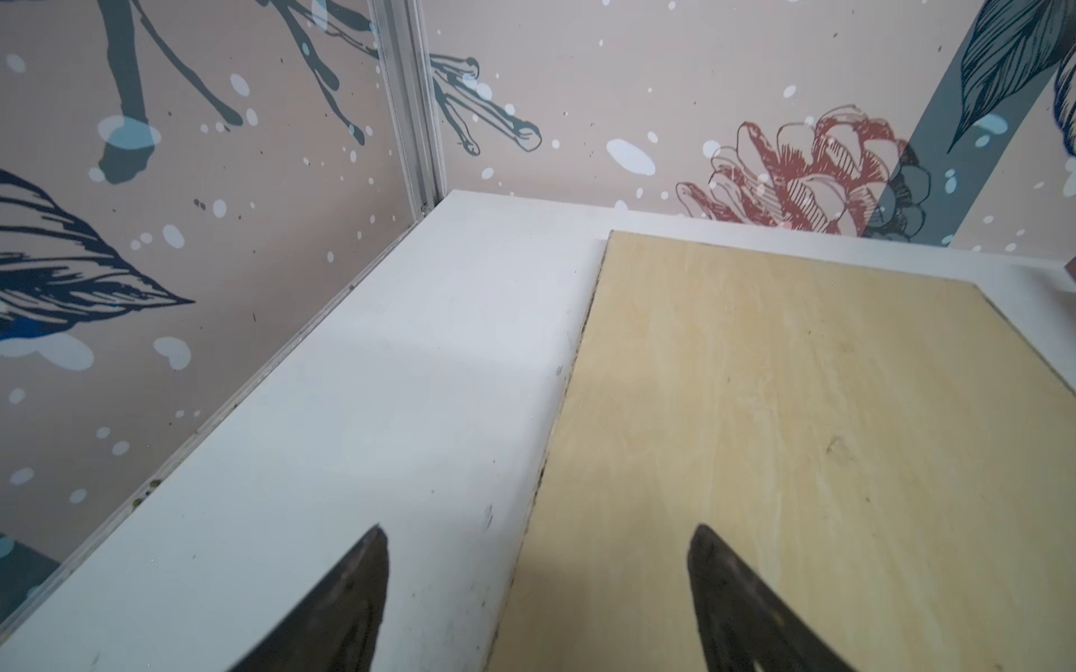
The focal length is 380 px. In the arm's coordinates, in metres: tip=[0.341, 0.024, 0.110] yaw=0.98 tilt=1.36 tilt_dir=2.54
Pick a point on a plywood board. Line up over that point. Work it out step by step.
Plywood board: at (816, 407)
Where the gripper would land: (532, 638)
Offset right in the image ≈ 0.166 m
Offset up in the image ≈ 0.102 m
Image right, in the arm's axes = (cos(yaw), sin(yaw)) = (cos(0.98), sin(0.98)) = (0.557, 0.830)
Image up, in the arm's axes = (-sin(yaw), cos(yaw)) = (-0.830, 0.557)
Move = offset right × image right + offset up × image up = 0.166 × (0.557, 0.830) + 0.102 × (-0.830, 0.557) = (0.008, 0.195) m
New position = tip + move = (0.341, 0.024) + (0.008, 0.195) = (0.349, 0.219) m
Distance to move = √(0.008² + 0.195²) = 0.195 m
Lined up before the move (within 0.02 m)? 0.195 ≥ 0.02, so no
